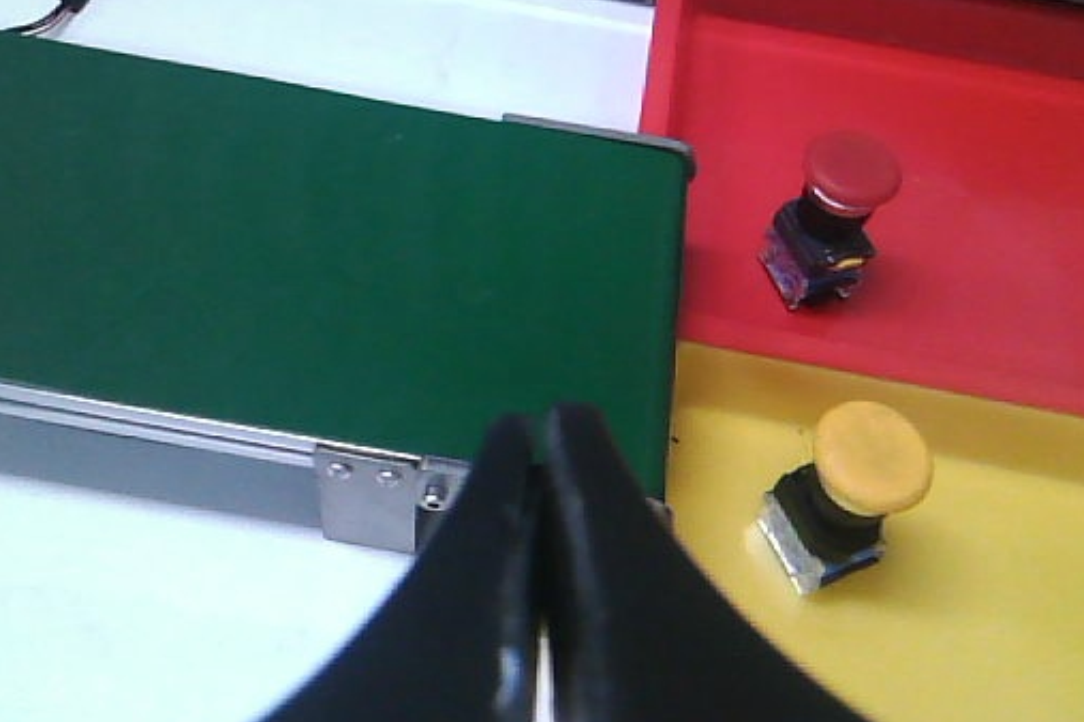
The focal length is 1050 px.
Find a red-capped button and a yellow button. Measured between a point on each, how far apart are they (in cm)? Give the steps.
Red-capped button: at (854, 178), depth ≈ 41.0 cm
Yellow button: at (873, 460), depth ≈ 33.5 cm
Offset in the image plane ≈ 9.3 cm
Depth offset = 41.0 - 33.5 = 7.5 cm
Total distance = sqrt(offset in the image plane^2 + depth offset^2) = sqrt(9.3^2 + 7.5^2) = 11.9 cm
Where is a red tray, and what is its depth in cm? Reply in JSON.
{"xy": [1048, 274], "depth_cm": 48.7}
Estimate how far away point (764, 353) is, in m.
0.41
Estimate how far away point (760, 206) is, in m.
0.50
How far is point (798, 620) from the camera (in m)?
0.38
